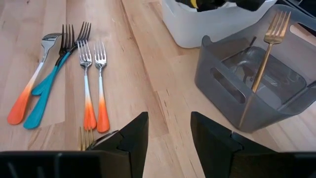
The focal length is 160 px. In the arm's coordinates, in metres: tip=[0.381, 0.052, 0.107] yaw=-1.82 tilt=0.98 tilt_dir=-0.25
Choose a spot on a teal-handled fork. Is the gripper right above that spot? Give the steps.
Teal-handled fork: at (52, 79)
Where the gripper would land: (163, 158)
Gap right in the picture ~ -0.183 m
Gap up in the picture ~ 0.118 m
Picture right, in the arm's axes = (cos(yaw), sin(yaw)) = (cos(-1.82), sin(-1.82)) = (-0.247, -0.969)
Picture up, in the arm's axes = (-sin(yaw), cos(yaw)) = (0.969, -0.247)
Move = gap right * picture right + gap up * picture up = -0.183 * (-0.247, -0.969) + 0.118 * (0.969, -0.247) = (0.160, 0.148) m
New position = tip + move = (0.381, 0.052) + (0.160, 0.148) = (0.541, 0.200) m
Length of the move = sqrt(0.160**2 + 0.148**2) = 0.218 m
Lined up (within 0.02 m)? 0.218 >= 0.02, so no
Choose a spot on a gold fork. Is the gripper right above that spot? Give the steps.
Gold fork: at (274, 35)
Where the gripper would land: (163, 158)
Gap right in the picture ~ 0.179 m
Gap up in the picture ~ 0.172 m
Picture right, in the arm's axes = (cos(yaw), sin(yaw)) = (cos(-1.82), sin(-1.82)) = (-0.247, -0.969)
Picture up, in the arm's axes = (-sin(yaw), cos(yaw)) = (0.969, -0.247)
Move = gap right * picture right + gap up * picture up = 0.179 * (-0.247, -0.969) + 0.172 * (0.969, -0.247) = (0.122, -0.216) m
New position = tip + move = (0.381, 0.052) + (0.122, -0.216) = (0.503, -0.164) m
Length of the move = sqrt(0.122**2 + (-0.216)**2) = 0.248 m
Lined up (within 0.02 m)? 0.248 >= 0.02, so no
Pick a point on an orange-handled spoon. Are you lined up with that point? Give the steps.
Orange-handled spoon: at (28, 93)
Where the gripper would land: (163, 158)
Gap right in the picture ~ -0.207 m
Gap up in the picture ~ 0.088 m
Picture right, in the arm's axes = (cos(yaw), sin(yaw)) = (cos(-1.82), sin(-1.82)) = (-0.247, -0.969)
Picture up, in the arm's axes = (-sin(yaw), cos(yaw)) = (0.969, -0.247)
Move = gap right * picture right + gap up * picture up = -0.207 * (-0.247, -0.969) + 0.088 * (0.969, -0.247) = (0.136, 0.179) m
New position = tip + move = (0.381, 0.052) + (0.136, 0.179) = (0.517, 0.231) m
Length of the move = sqrt(0.136**2 + 0.179**2) = 0.225 m
Lined up (within 0.02 m)? 0.225 >= 0.02, so no
